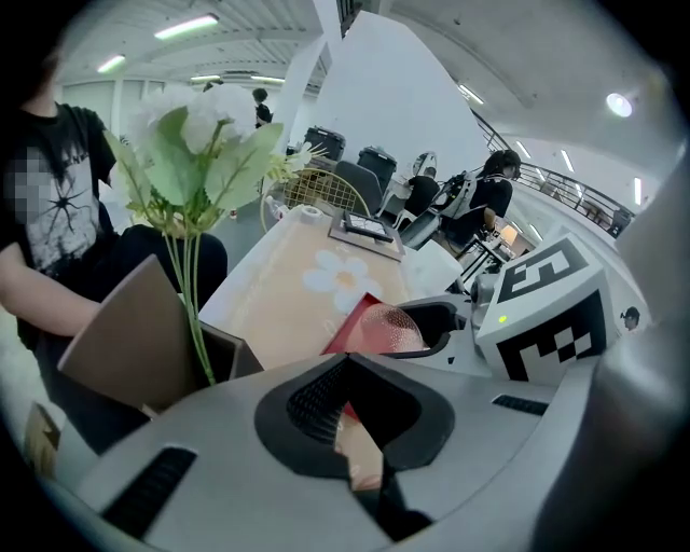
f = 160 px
1. depth from camera for point (480,305)
Report lengths in millimetres. Reply in plain English.
Estimated at 103 mm.
2. From the camera, how far is point (406,305)? Report lengths in millimetres. Reply in plain English.
Maybe 192 mm.
3. Is point (465,152) nearer the camera than point (335,251) is?
no
4. Which object lies further away from the lens, point (469,156) or point (289,316)? Reply in plain English.
point (469,156)
5. How far is point (372,134) to point (469,156)? Report lengths in millimetres. Reply in plain English.
About 2067 mm.
6. Give me the depth of point (372,134). Report lengths in millimetres. Reply in plain English.
I'd estimate 2174 mm.
7. How far apart, point to point, are point (480,305) and point (289,316)? Report lengths in millimetres. Reply in plain English.
239 mm
8. Not the pixel distance, the real one: how far is point (335,251) from point (465,152)? Report lengths in millimetres. Reply in plain English.
Around 3866 mm.
